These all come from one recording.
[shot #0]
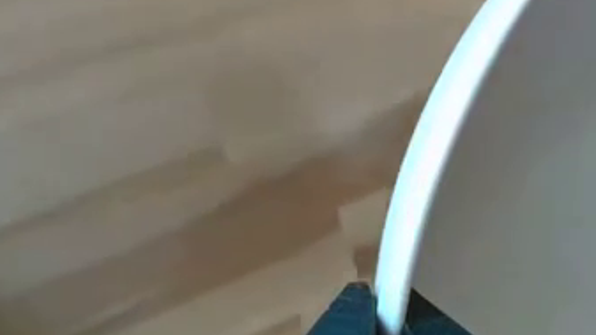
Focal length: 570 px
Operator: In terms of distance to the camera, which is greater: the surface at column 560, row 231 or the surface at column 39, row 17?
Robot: The surface at column 39, row 17
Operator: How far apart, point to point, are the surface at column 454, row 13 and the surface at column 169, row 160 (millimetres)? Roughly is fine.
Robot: 185 mm
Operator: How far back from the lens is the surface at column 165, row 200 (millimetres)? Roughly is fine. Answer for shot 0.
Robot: 285 mm
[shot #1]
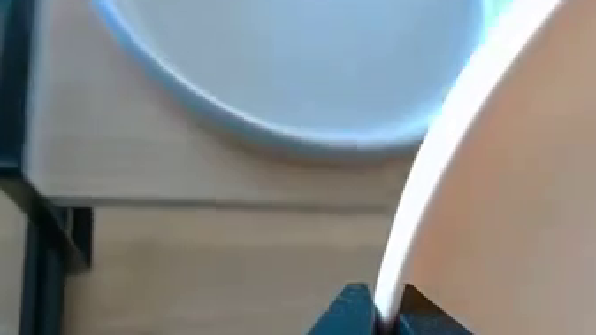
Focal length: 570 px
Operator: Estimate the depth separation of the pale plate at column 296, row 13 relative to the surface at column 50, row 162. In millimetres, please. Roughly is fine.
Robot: 33 mm
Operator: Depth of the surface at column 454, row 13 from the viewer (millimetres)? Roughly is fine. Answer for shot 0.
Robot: 339 mm
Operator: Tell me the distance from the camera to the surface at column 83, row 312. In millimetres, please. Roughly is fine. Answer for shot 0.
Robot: 272 mm
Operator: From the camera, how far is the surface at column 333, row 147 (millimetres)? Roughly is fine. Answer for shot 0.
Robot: 315 mm
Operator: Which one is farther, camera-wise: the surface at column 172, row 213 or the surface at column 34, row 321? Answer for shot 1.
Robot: The surface at column 172, row 213
